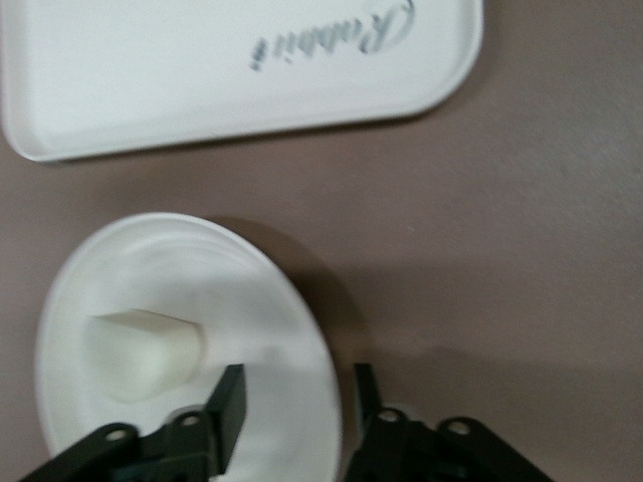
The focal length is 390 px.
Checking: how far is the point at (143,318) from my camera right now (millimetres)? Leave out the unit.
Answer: 201
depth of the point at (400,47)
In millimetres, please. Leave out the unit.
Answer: 178
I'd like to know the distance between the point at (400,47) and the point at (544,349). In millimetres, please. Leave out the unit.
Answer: 150
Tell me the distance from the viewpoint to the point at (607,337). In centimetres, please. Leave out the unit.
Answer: 16.1
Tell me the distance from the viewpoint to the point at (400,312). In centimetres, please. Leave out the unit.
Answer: 19.0
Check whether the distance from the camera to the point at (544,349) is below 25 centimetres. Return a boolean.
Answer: True
